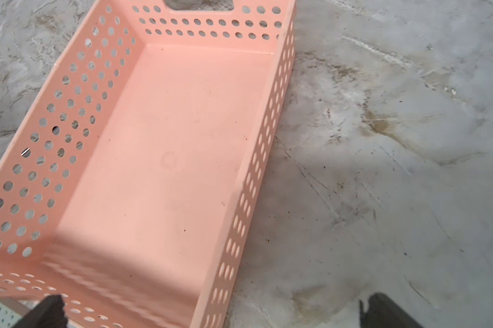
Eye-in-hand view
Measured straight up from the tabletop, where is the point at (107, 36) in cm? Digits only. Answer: 5.3
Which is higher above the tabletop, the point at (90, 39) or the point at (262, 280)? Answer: point at (90, 39)
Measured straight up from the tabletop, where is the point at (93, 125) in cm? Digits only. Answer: 1.8
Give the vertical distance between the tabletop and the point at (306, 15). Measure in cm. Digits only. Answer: 0.0
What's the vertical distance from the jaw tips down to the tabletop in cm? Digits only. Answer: 15.4
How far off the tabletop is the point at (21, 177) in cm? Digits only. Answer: 6.2
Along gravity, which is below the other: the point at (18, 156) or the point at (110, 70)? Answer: point at (110, 70)
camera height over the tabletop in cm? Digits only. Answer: 25.5
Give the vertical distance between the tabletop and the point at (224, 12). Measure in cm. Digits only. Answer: 4.8
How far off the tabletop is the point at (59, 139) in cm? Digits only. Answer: 4.6
